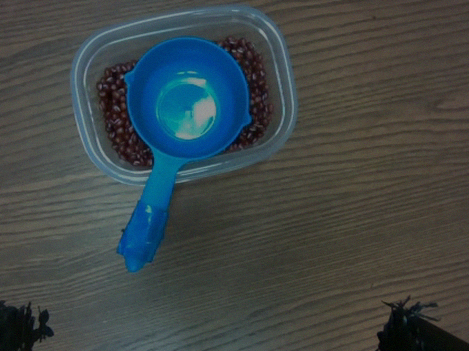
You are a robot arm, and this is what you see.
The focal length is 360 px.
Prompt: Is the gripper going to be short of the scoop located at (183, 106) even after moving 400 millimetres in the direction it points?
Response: No

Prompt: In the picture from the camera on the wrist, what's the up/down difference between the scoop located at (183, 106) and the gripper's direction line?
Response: Up 16 millimetres

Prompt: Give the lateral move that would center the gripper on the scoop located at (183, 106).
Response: Left 24 millimetres

